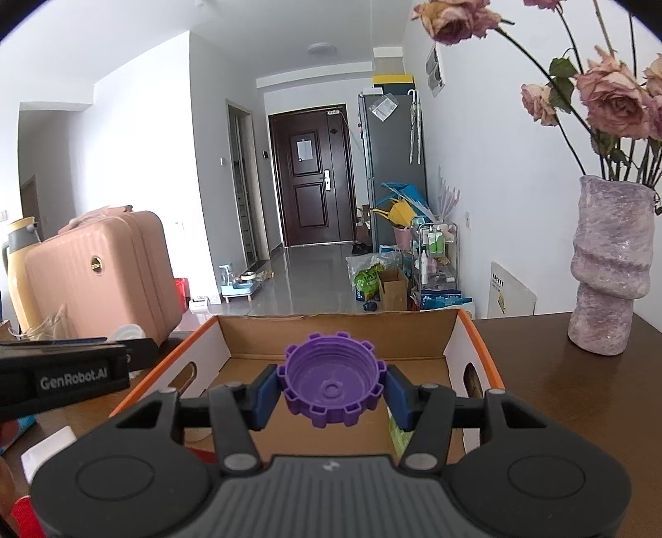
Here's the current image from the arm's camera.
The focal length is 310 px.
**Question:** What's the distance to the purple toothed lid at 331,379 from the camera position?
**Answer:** about 5.4 in

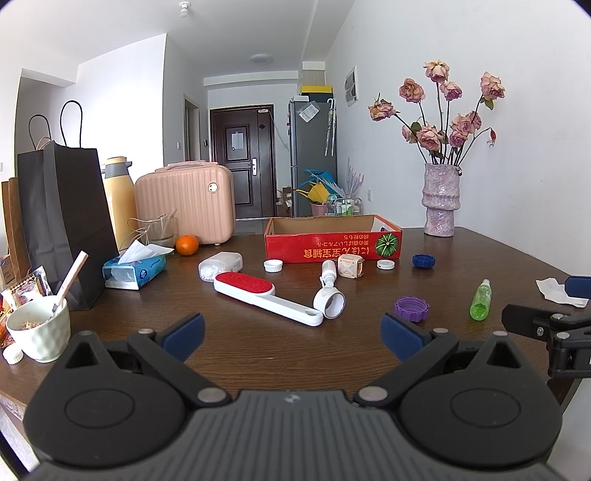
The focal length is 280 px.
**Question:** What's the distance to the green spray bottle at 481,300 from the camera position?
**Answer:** about 14.0 in

